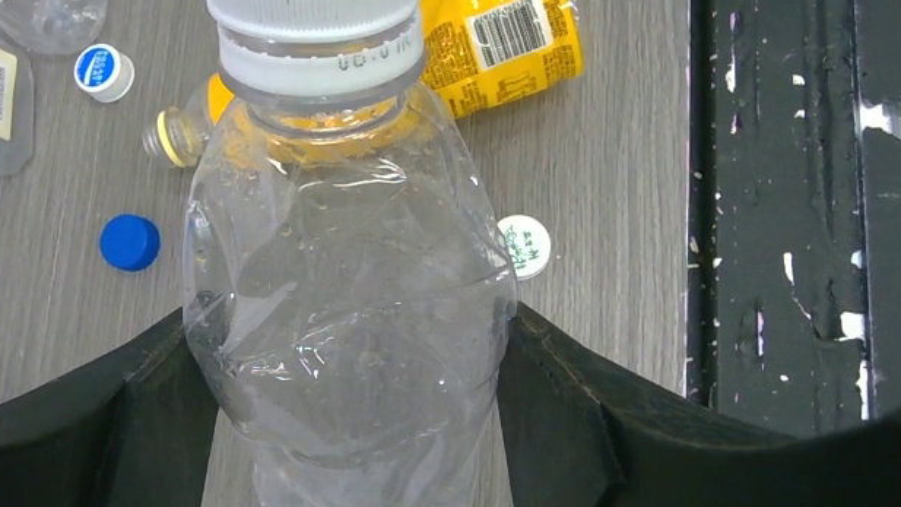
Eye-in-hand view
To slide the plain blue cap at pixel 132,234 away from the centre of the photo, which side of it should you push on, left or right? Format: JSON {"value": "right"}
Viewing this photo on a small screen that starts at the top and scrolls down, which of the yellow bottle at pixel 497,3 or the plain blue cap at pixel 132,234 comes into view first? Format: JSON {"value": "the yellow bottle"}
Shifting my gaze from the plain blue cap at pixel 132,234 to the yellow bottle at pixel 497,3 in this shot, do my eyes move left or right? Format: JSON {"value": "right"}
